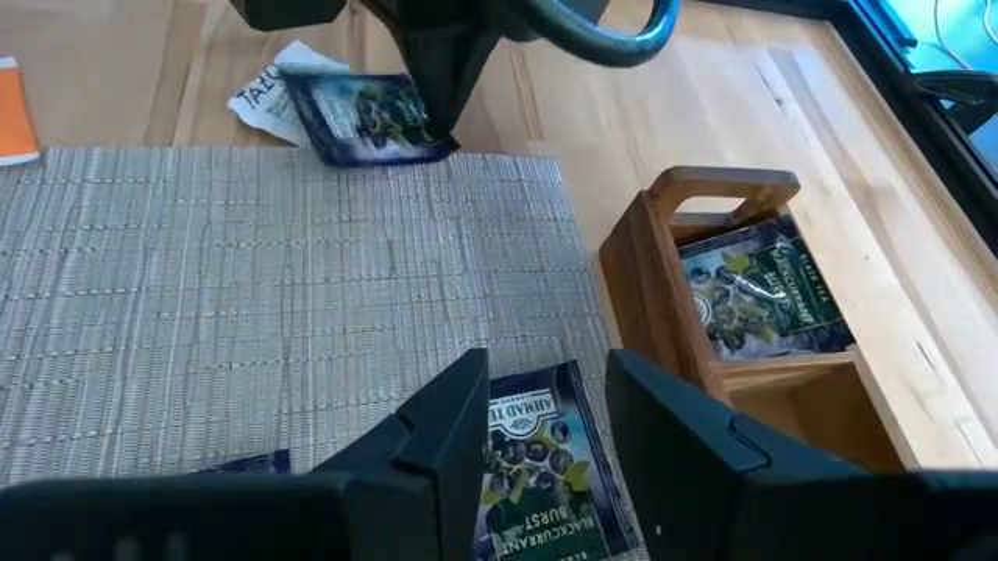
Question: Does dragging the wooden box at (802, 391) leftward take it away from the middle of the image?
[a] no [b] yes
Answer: a

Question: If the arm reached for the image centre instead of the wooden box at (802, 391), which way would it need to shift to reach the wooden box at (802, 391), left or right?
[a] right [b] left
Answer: a

